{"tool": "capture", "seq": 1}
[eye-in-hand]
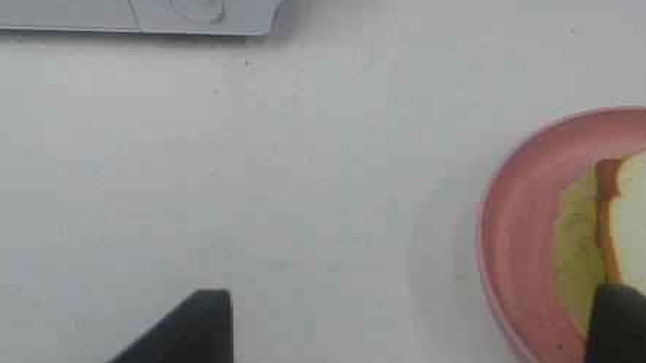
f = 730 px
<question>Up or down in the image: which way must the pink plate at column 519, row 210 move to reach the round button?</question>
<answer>up</answer>
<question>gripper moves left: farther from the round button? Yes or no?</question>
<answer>no</answer>
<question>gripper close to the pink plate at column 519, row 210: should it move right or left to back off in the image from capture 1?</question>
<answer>left</answer>
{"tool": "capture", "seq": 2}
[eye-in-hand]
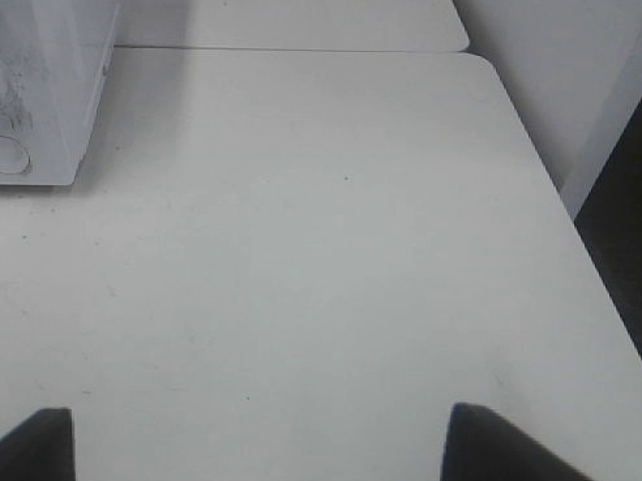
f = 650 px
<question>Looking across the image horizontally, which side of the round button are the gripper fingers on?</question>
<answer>right</answer>
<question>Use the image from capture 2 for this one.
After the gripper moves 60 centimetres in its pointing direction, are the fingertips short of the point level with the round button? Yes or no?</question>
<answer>no</answer>
